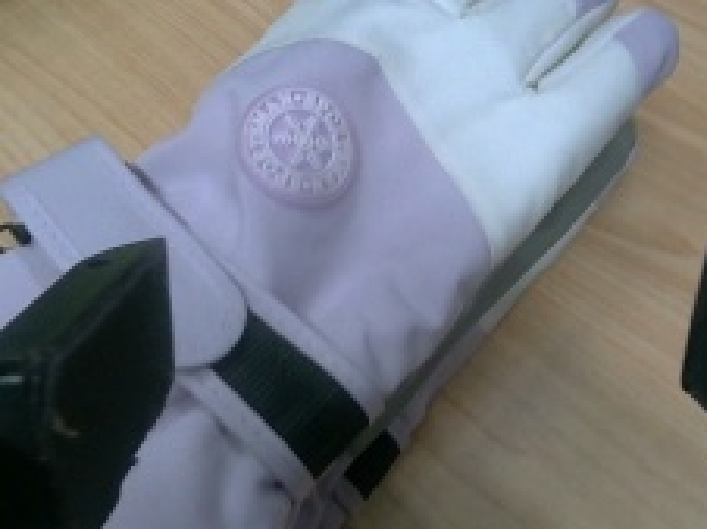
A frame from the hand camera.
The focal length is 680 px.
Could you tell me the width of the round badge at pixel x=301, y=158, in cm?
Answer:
2.5 centimeters
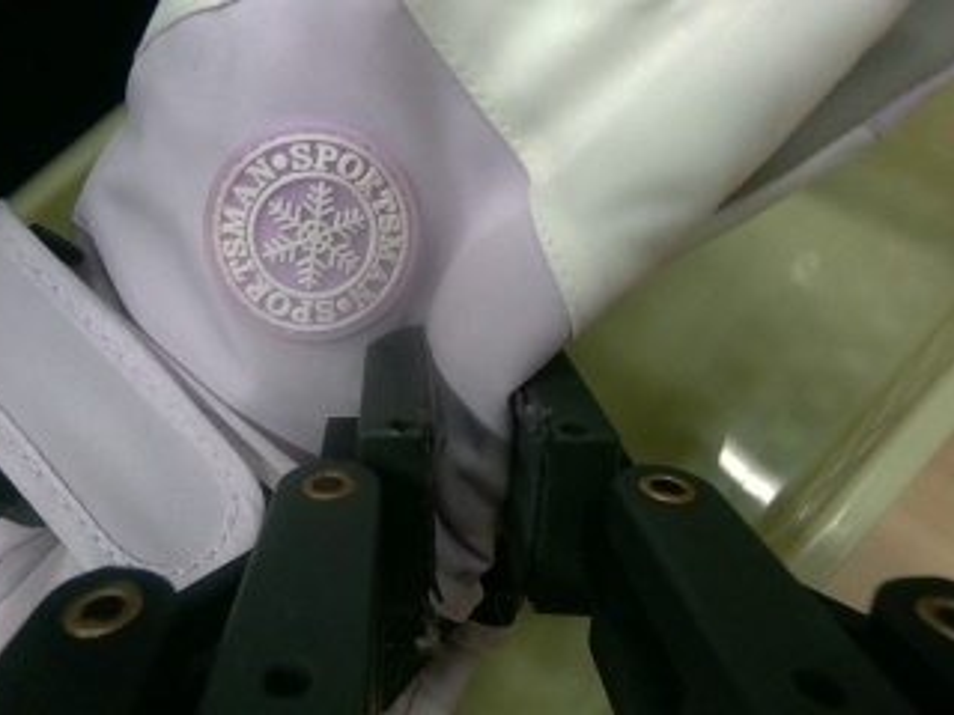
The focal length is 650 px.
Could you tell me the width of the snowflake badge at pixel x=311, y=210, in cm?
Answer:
2.8 centimeters
